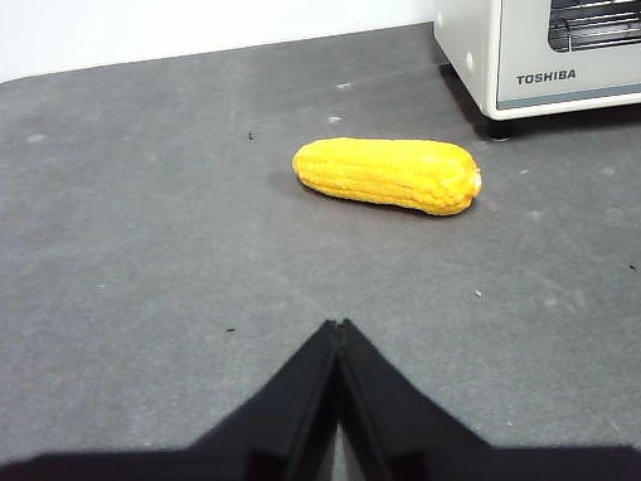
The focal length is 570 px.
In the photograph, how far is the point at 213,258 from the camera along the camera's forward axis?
0.366 meters

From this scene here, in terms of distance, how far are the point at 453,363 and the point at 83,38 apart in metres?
0.649

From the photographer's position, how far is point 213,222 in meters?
0.402

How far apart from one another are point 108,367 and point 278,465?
0.256 metres

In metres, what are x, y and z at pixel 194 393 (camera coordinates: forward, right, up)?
(0.279, -0.060, -0.073)

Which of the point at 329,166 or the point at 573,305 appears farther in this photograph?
the point at 329,166

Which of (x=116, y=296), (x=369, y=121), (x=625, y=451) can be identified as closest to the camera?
(x=625, y=451)

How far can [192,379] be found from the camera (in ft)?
0.937

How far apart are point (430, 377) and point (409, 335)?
2.8 centimetres

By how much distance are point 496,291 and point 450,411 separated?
8.2 cm

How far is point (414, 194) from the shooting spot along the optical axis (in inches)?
14.00

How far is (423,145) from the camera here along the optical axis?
0.361m

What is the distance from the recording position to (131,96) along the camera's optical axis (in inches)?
24.94

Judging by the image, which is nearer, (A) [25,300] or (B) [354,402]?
(B) [354,402]

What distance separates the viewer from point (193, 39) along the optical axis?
0.723m

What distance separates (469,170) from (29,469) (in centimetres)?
32.0

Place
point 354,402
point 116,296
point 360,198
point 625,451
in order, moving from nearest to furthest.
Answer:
1. point 625,451
2. point 354,402
3. point 116,296
4. point 360,198

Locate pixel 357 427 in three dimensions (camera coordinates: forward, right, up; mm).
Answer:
(97, 6, -32)

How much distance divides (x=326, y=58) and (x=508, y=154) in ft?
1.003

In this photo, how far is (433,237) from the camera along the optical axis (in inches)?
13.84

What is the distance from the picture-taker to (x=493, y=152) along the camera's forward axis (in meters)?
0.427

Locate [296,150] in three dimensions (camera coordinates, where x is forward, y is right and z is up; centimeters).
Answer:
(47.6, -2.0, 7.5)

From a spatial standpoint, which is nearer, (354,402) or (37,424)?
(354,402)
